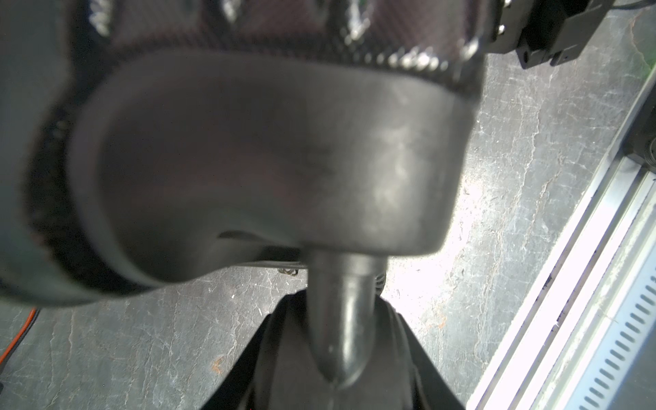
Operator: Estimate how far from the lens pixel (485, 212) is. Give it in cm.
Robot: 26.1
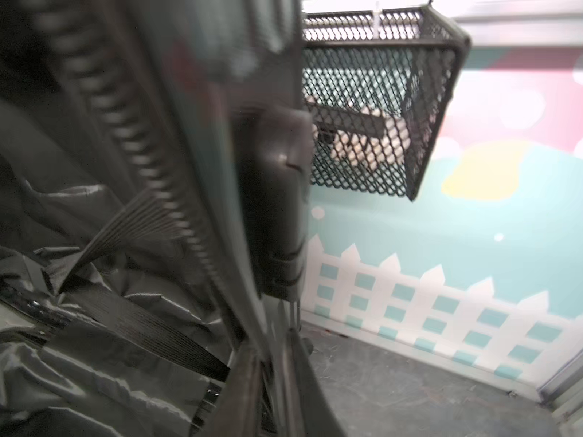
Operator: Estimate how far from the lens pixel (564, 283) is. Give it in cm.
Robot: 33.9
